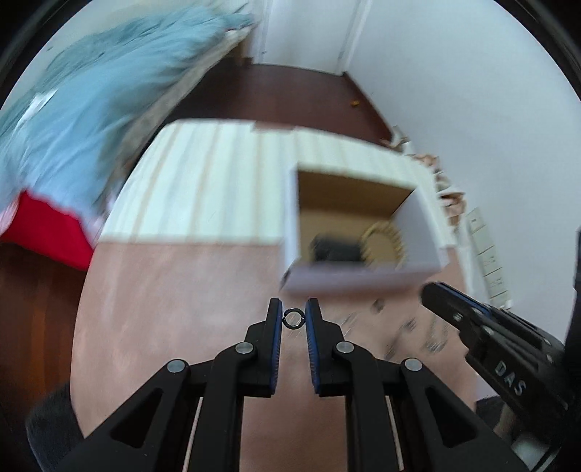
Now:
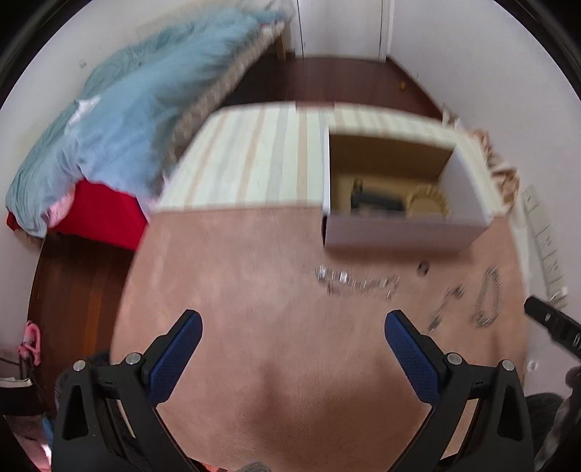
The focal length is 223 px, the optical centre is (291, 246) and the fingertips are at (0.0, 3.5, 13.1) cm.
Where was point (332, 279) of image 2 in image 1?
[291, 320]
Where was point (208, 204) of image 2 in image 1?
[158, 234]
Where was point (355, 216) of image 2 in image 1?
[318, 268]
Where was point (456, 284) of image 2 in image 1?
[408, 317]
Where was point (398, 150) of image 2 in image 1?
[357, 188]
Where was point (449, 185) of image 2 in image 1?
[405, 225]
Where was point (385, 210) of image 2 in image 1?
[345, 261]
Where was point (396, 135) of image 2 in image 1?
[357, 174]
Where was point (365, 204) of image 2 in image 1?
[325, 253]
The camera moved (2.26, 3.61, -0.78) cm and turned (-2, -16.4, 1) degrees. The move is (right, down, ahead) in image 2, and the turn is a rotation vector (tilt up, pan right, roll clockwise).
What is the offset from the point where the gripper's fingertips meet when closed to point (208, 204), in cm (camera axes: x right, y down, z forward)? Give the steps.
Match in image 1: (158, 234)
Lens distortion: too large to triangulate
Depth by eye ≈ 28.7 cm
Right of the camera ≈ -11.4 cm
Down from the camera ≈ -5.8 cm
Offset = (right, down, depth) - fingertips = (-11.4, -5.8, 28.7) - (0.0, 3.5, 13.1) = (-11.4, -9.3, 15.6) cm
If I closed now, would that point be between the fingertips? no
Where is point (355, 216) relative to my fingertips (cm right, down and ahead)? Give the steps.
Match in image 1: (318, 268)
Lens distortion: small
Without the rotation = (318, 268) rotated by (2, 16.4, -1) degrees = (387, 260)
Disparity in y = 260 - 216 = 44 px
Pixels from centre = 260 - 246 = 14 px
Depth = (focal length × move down - pixels from centre × move ahead) / disparity = (223 × 3.61 - 14 × (-0.78)) / 44 = (805.03 - (-10.92)) / 44 = 815.95 / 44 = 18.5 cm
Right of the camera ≈ 5.5 cm
Down from the camera ≈ -2.5 cm
Offset = (right, down, depth) - fingertips = (5.5, -2.5, 18.5) - (0.0, 3.5, 13.1) = (5.5, -6.0, 5.4) cm
If I closed now, would that point be between the fingertips? no
